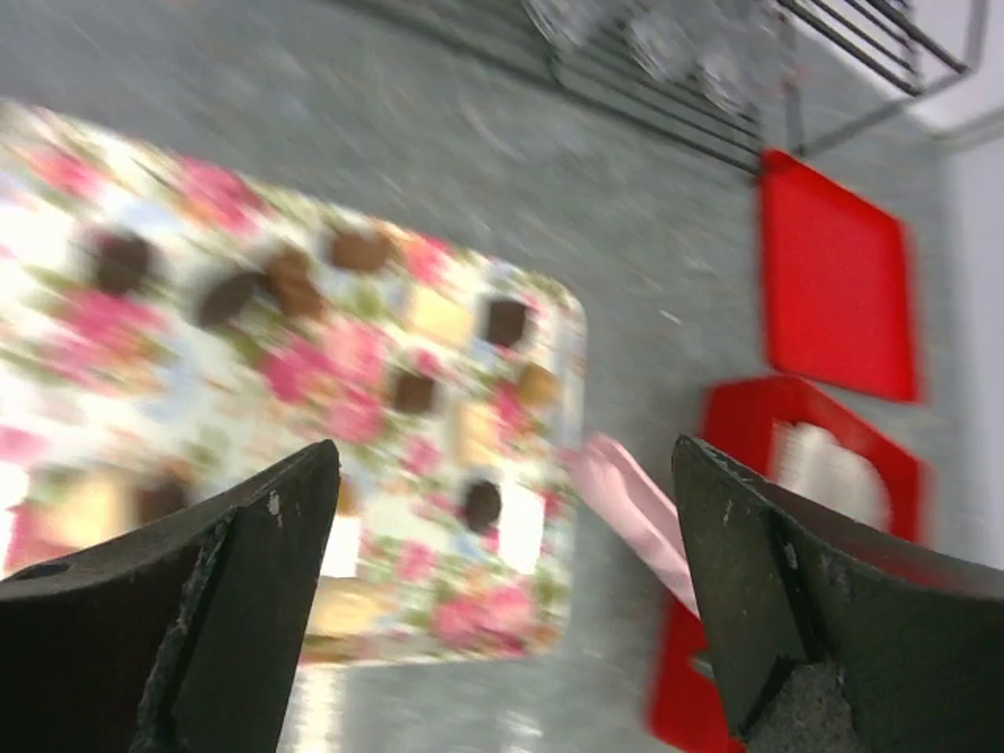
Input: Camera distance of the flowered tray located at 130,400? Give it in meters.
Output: That's 0.254 meters.
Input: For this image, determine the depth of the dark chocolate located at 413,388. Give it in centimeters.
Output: Somewhere near 31.8 centimeters.
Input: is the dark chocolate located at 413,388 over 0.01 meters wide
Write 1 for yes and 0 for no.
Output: 1
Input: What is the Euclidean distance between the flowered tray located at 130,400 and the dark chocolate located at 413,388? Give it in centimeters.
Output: They're about 12.6 centimeters apart.
